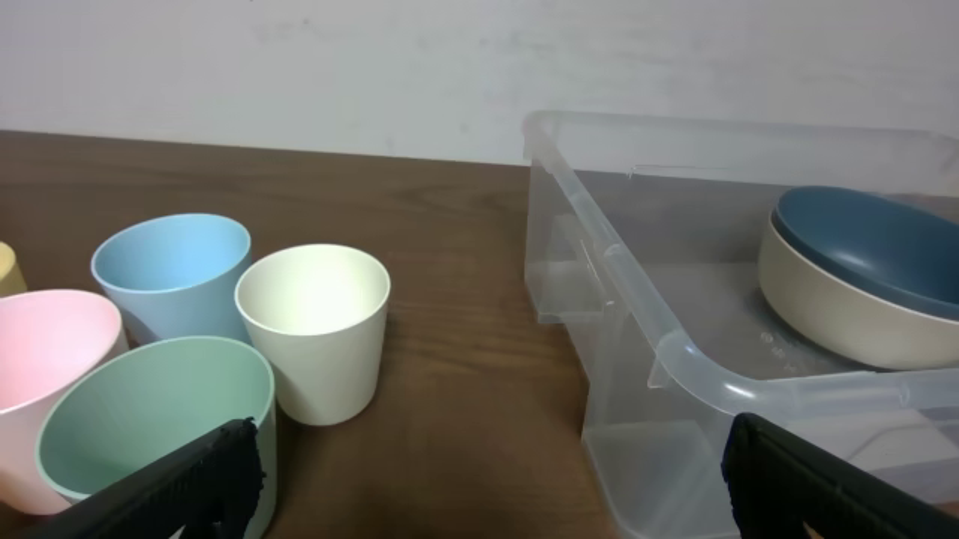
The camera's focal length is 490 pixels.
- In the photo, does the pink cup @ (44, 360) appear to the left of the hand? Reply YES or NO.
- YES
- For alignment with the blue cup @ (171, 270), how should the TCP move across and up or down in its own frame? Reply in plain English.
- In the gripper's frame, pointing the fingers straight at the blue cup @ (171, 270) calls for a shift of 7.5 in to the left and 2.3 in down.
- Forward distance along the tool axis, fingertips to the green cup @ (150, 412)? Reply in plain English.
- The fingertips would come level with the green cup @ (150, 412) after a forward move of 3.7 in.
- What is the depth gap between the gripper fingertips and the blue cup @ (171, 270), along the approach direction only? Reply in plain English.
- In the gripper's forward direction, the gap from the tips to the blue cup @ (171, 270) measures 7.7 in.
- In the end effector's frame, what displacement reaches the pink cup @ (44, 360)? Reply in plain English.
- In the tool frame, the offset from the fingertips to the pink cup @ (44, 360) is 8.7 in to the left, 2.9 in down and 5.0 in forward.
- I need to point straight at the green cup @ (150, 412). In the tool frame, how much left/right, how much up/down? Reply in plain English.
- To line the gripper up with the green cup @ (150, 412) in its own frame, it should move 5.9 in to the left and 3.2 in down.
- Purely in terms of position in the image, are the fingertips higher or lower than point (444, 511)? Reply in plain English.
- The fingertips are higher in the image.
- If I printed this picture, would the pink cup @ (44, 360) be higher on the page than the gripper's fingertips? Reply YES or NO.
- YES.
